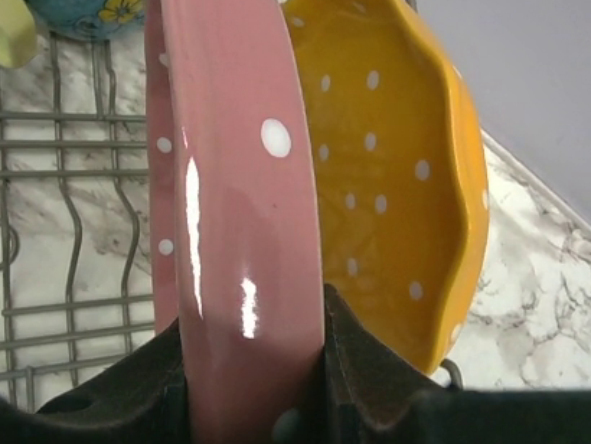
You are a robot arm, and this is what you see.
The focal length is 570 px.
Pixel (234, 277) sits 0.087 m from the camera.
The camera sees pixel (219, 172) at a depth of 0.086 m.
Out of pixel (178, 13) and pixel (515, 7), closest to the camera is pixel (178, 13).
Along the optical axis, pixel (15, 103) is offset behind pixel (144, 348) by 0.201 m.
